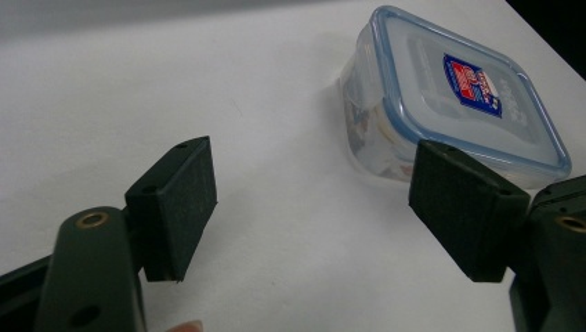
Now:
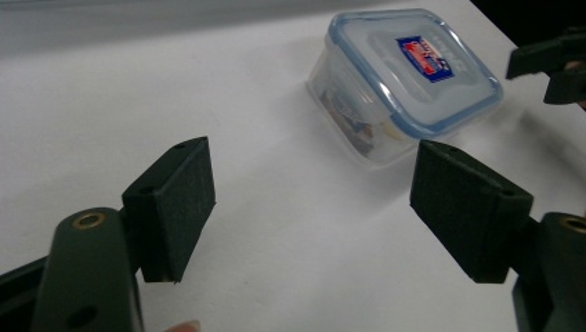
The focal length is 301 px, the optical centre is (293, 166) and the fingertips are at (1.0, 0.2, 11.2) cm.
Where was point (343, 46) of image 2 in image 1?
[375, 31]
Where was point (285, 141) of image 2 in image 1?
[299, 139]
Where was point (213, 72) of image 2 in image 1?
[235, 59]
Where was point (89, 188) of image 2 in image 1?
[106, 180]
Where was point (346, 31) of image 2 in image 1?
[387, 22]
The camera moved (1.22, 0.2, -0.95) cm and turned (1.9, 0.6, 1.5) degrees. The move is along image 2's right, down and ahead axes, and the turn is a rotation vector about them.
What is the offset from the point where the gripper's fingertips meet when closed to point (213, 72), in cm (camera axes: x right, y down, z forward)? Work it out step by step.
In image 1: (235, 59)
Lens distortion: small
With the camera's turn undone = (235, 59) rotated by (-1.9, -0.6, -1.5) degrees = (230, 71)
Parallax in x = 230 - 213 = 17 px
Pixels from centre = 230 - 293 = -63 px
Depth = (focal length * move right - pixels from centre * move ahead) / parallax = (301 * 1.22 - (-63) * (-0.95)) / 17 = (367.22 - 59.85) / 17 = 307.37 / 17 = 18.1 cm
Right of the camera = (x - centre x) * depth / focal length = (213 - 293) * 18.1 / 301 = -4.8 cm
Down from the camera = (y - centre y) * depth / focal length = (72 - 166) * 18.1 / 301 = -5.7 cm
From the fingertips = (right, down, depth) - fingertips = (-4.8, -5.7, 18.1) - (1.0, 0.2, 11.2) = (-5.8, -5.9, 6.9) cm
Would closing now pinch that exact spot? no
